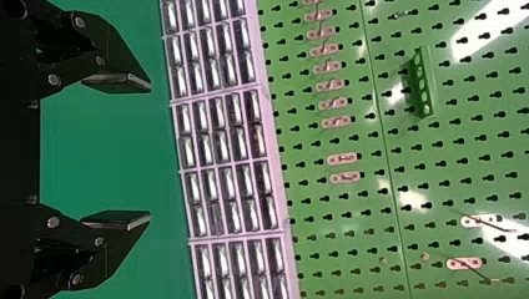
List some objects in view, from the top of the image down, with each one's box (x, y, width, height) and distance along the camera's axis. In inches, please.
- green perforated board: [260, 0, 269, 298]; 27.0 in
- green metal bracket: [403, 46, 35, 72]; 25.4 in

